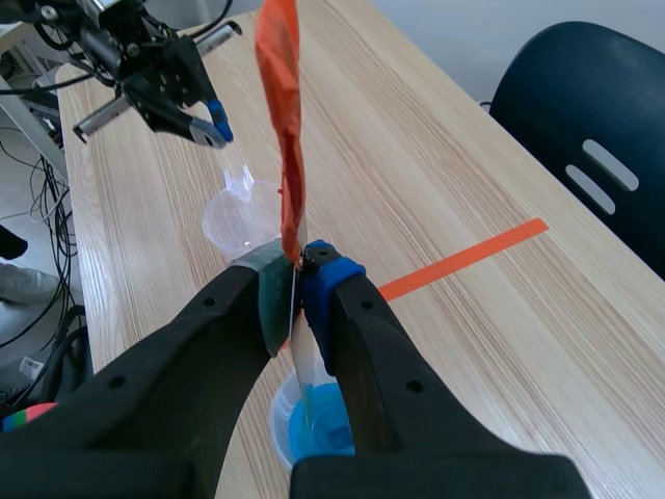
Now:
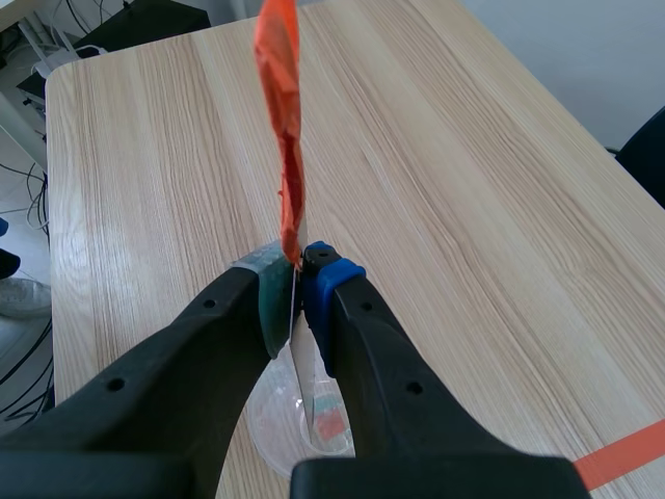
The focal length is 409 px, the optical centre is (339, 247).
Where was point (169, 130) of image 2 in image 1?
hidden
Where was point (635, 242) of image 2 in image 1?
[478, 147]
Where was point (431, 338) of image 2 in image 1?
[334, 211]
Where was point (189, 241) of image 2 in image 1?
[168, 168]
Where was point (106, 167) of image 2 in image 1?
[106, 127]
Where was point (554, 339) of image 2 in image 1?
[417, 206]
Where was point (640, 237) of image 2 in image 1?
[482, 144]
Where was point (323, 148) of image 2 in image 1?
[264, 105]
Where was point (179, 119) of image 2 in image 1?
hidden
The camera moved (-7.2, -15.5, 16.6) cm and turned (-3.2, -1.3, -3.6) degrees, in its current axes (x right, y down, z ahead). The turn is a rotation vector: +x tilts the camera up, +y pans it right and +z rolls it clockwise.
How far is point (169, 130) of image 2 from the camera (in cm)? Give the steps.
Same point in image 1: hidden, so can't triangulate
Estimated depth ≈ 49.4 cm
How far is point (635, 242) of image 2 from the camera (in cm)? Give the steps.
Same point in image 1: (478, 147)
Lens distortion: small
Without the rotation = (478, 147) rotated by (3.2, 1.3, 3.6) degrees = (497, 131)
Shift in x = 497 − 635 = -138 px
Pixels from centre = 497 − 339 = 158 px
Depth = (focal length × move right − pixels from centre × move ahead) / shift = (409 × (-7.2) − 158 × 16.6) / (-138) = (-2944.8 − 2622.8) / (-138) = -5567.6 / (-138) = 40.3 cm
